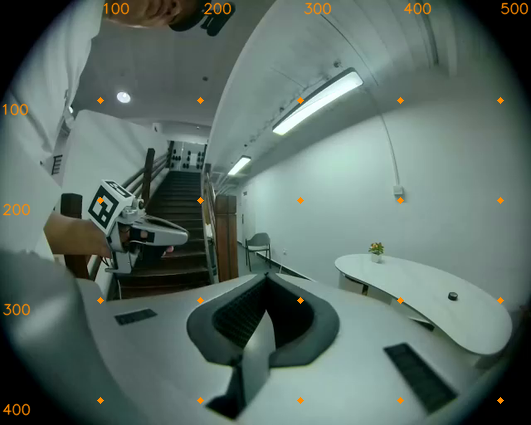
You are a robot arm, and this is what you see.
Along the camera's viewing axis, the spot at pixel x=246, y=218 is 3.16 meters out.
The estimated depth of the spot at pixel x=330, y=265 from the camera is 1.30 meters.
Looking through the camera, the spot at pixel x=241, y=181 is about 3.46 meters away.
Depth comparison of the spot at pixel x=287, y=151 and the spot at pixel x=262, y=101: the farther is the spot at pixel x=287, y=151.
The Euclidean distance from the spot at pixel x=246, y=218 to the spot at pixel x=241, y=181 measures 1.05 meters.
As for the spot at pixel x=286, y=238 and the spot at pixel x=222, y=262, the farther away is the spot at pixel x=286, y=238.
